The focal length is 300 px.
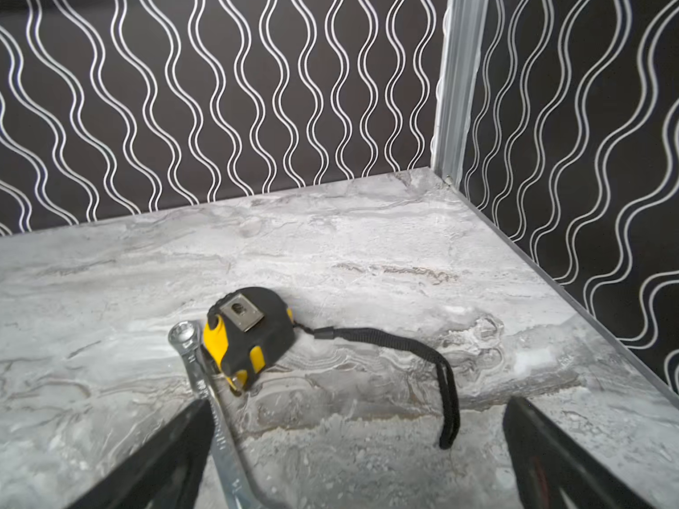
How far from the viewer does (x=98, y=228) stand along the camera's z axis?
40.8cm

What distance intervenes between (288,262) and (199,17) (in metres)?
0.31

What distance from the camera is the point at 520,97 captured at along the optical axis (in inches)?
13.43

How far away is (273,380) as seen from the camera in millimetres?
227

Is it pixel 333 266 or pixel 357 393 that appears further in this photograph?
pixel 333 266

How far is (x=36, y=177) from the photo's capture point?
43.4 centimetres

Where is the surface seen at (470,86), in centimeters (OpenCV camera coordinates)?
(20.1, -24.0, 43.6)

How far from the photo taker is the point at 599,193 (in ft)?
0.85

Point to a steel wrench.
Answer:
(206, 392)

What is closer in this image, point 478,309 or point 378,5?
point 478,309

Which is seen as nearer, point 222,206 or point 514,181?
point 514,181

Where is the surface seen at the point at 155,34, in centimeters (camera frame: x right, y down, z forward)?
(-22.4, -25.2, 37.8)

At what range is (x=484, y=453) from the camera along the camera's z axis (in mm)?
178

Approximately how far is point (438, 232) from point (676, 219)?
19.7 cm

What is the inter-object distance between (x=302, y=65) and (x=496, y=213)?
0.34 metres

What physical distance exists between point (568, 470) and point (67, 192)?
0.60 metres

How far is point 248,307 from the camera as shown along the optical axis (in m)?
0.24

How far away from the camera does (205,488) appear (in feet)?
0.28
